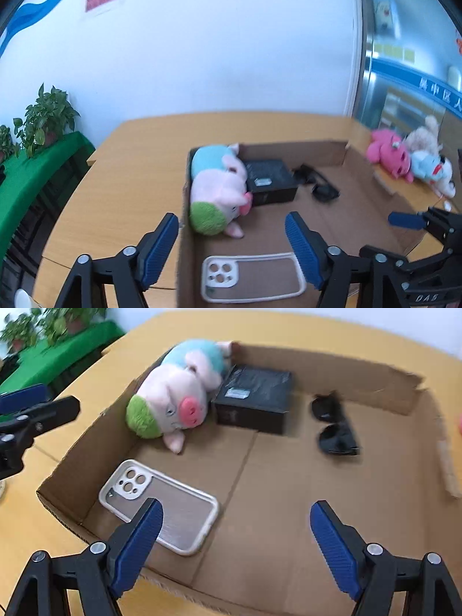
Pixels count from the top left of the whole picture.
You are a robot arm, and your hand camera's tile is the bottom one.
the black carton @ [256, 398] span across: 10cm
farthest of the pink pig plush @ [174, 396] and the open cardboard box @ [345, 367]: the open cardboard box
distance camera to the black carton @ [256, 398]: 31cm
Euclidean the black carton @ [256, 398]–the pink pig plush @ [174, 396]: 11cm
